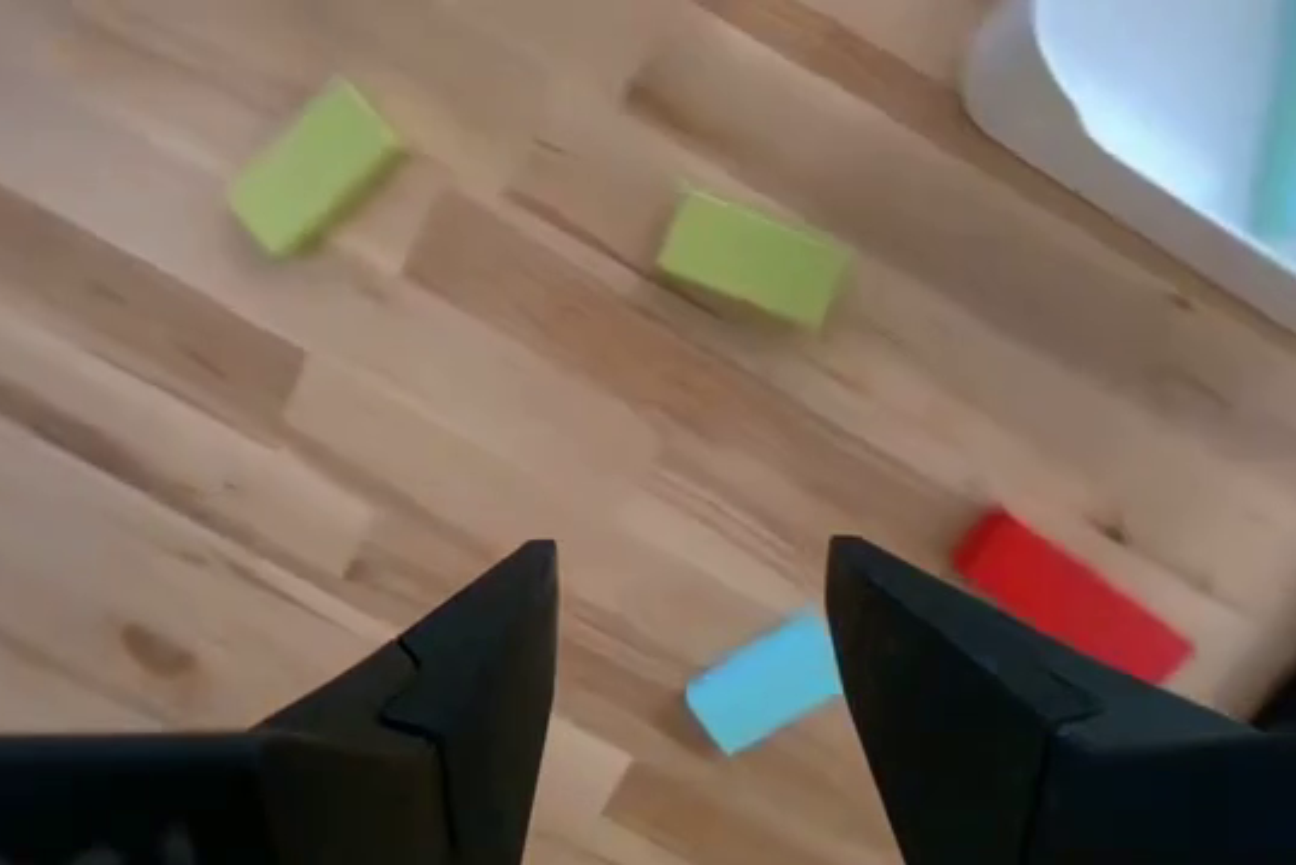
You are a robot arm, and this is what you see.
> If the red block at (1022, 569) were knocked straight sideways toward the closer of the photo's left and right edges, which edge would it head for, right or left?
Right
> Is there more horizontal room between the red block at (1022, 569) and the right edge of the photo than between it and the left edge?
No
